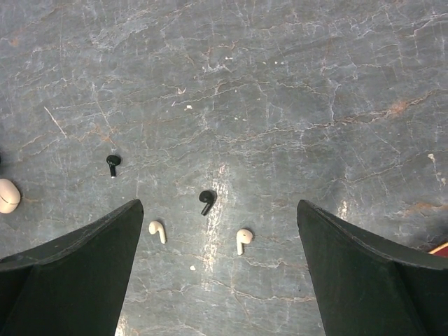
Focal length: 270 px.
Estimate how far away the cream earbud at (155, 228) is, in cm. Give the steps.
Actual size: about 2.8 cm
Edges: (150, 223), (165, 238)
Size in the image = sqrt((165 - 150)^2 + (238 - 223)^2) = 21 px
Distance = focal length * actual size / size in the image = 270 * 2.8 / 21 = 36.0 cm
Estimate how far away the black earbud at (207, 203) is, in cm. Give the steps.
Actual size: about 2.9 cm
Edges: (207, 190), (207, 213)
Size in the image = 213 - 190 = 23 px
Distance = focal length * actual size / size in the image = 270 * 2.9 / 23 = 34.0 cm
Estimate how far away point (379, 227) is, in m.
0.275
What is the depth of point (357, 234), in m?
0.095
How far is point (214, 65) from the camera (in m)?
0.335
